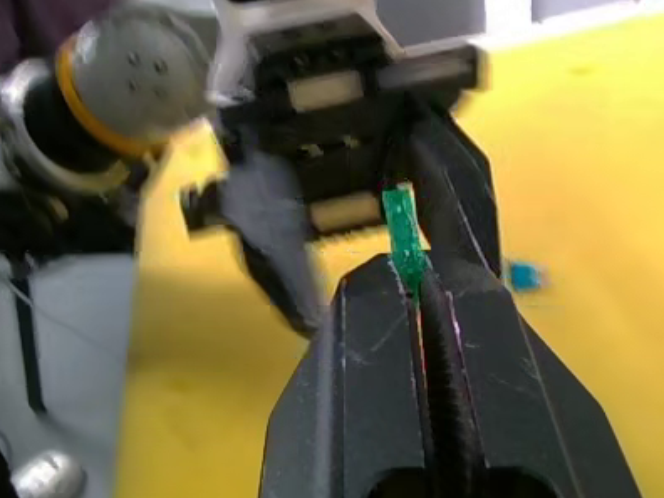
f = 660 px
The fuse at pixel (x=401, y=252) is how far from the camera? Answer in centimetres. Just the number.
8.9
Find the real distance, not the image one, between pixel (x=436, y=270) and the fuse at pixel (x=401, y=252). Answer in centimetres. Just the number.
0.6
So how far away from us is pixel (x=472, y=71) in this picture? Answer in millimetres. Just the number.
172
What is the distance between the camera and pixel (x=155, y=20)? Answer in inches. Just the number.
10.3
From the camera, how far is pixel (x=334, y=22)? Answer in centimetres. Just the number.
18.3
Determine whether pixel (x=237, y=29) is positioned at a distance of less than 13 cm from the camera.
no
